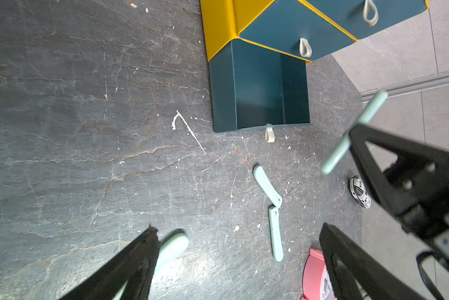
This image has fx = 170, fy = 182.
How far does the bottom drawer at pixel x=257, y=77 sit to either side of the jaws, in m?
0.032 m right
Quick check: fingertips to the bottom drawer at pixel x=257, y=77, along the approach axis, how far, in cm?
Approx. 27.9 cm
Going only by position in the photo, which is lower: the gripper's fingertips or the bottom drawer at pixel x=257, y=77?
The gripper's fingertips
